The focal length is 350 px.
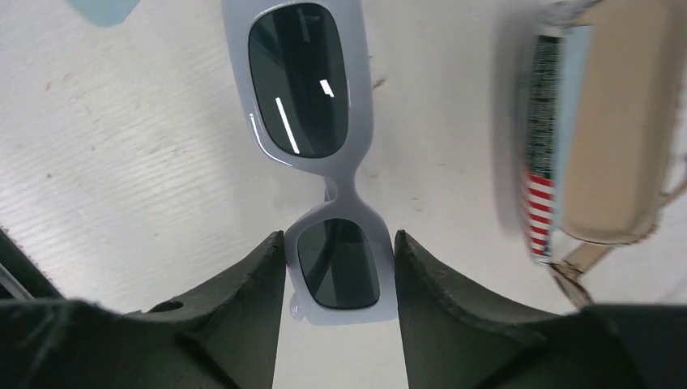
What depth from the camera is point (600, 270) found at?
0.301 metres

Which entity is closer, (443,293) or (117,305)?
(443,293)

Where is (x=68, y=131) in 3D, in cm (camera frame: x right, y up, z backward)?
(-15.1, 3.6, -19.0)

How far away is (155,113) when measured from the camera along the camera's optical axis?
0.639 feet

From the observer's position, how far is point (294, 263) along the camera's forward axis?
0.138m

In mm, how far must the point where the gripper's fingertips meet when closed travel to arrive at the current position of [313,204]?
85

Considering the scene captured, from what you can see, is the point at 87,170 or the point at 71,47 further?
the point at 87,170

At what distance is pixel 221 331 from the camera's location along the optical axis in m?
0.064

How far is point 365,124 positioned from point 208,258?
162 millimetres

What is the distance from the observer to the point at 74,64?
17.9 cm

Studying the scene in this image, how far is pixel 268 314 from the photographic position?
10.2cm

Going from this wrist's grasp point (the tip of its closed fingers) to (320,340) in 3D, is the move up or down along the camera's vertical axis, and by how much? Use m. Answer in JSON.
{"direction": "down", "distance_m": 0.094}

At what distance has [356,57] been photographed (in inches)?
4.51

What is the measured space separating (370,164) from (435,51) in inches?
3.09

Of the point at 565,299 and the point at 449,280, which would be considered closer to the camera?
the point at 449,280

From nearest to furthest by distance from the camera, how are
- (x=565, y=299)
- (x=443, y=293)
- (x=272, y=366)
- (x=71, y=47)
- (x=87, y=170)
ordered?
(x=443, y=293) < (x=272, y=366) < (x=71, y=47) < (x=87, y=170) < (x=565, y=299)

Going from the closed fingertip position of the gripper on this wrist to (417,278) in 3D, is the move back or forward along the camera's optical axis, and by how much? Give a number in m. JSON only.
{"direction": "back", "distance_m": 0.054}

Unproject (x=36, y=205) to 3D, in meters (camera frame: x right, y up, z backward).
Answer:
(-0.178, -0.005, -0.200)

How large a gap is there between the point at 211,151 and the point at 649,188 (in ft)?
0.886

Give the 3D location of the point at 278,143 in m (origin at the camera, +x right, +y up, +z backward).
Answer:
(-0.023, 0.019, -0.124)

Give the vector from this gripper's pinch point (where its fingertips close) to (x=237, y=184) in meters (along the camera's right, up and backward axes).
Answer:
(-0.065, 0.026, -0.068)

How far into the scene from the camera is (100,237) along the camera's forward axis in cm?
21.4

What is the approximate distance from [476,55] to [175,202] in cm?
20.7

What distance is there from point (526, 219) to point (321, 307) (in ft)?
0.475

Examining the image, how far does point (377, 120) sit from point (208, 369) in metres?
0.183

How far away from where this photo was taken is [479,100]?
0.742 ft

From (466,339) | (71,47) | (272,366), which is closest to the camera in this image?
(466,339)
